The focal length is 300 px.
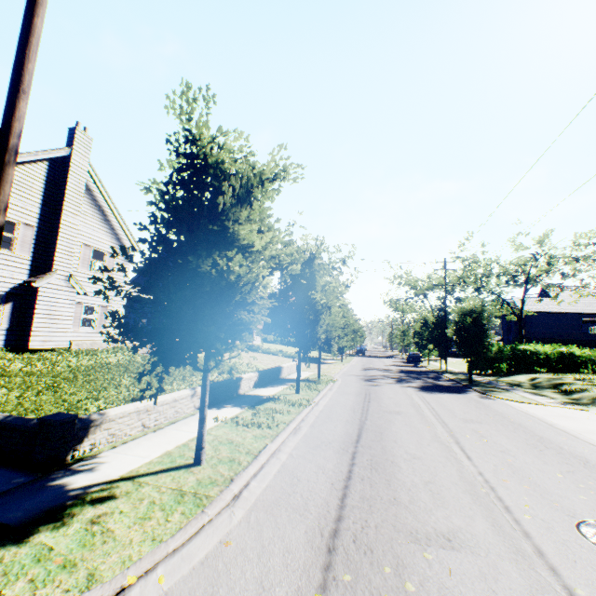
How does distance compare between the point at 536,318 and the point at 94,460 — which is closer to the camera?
the point at 94,460

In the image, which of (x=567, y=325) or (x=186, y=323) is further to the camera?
(x=567, y=325)

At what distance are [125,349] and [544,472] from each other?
71.2ft

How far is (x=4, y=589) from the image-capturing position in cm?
293

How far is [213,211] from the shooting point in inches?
237

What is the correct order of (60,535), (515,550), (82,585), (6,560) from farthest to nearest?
(515,550)
(60,535)
(6,560)
(82,585)

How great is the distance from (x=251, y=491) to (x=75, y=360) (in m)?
15.4

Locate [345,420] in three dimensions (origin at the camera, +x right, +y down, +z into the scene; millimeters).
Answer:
(1620, 4219, 10266)

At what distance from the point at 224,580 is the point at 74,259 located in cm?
1928

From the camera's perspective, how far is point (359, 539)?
4.13 m

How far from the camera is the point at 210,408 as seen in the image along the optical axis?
10.5m

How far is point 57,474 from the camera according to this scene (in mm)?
5246

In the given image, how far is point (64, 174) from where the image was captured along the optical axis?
642 inches

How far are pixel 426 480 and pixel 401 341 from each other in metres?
63.5

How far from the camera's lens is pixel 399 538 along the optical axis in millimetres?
4191

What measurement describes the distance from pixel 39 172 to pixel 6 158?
1524 cm

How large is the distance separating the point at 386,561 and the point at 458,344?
847 inches

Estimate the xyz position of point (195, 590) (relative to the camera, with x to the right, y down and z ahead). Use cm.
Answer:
(-108, 308, 313)

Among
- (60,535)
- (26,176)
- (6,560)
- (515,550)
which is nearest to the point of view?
(6,560)

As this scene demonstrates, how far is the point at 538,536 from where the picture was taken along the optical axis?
439 cm

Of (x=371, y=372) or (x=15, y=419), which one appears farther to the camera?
(x=371, y=372)

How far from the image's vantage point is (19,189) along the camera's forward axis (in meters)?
14.5

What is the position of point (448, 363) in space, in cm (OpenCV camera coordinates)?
(2333, 1018, 4622)
